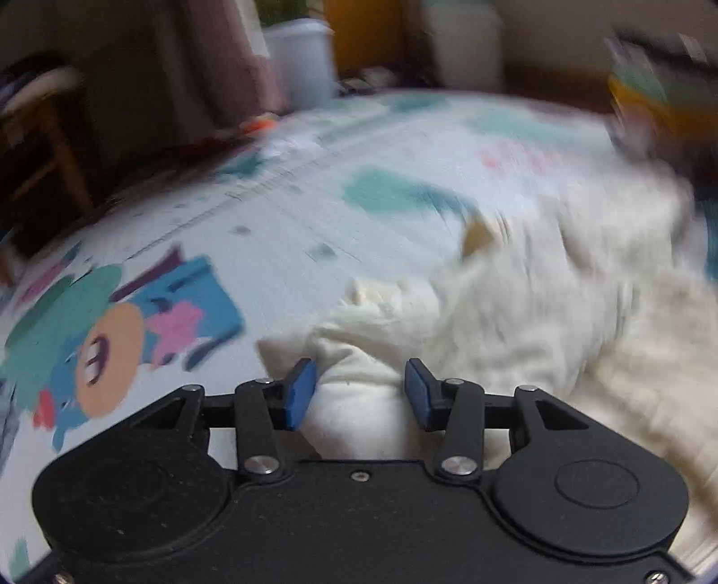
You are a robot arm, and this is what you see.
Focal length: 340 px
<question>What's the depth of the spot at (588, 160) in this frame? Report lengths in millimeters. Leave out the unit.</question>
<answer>444</answer>
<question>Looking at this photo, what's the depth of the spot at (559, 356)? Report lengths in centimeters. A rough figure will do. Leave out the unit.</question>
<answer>14</answer>
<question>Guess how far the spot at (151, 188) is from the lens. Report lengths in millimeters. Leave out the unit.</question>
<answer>769</answer>
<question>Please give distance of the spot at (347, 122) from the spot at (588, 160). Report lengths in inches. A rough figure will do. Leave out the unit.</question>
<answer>26</answer>
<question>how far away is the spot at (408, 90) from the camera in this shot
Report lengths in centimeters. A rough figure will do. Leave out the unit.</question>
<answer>131</answer>
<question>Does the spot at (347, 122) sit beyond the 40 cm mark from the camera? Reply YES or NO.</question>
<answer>YES</answer>
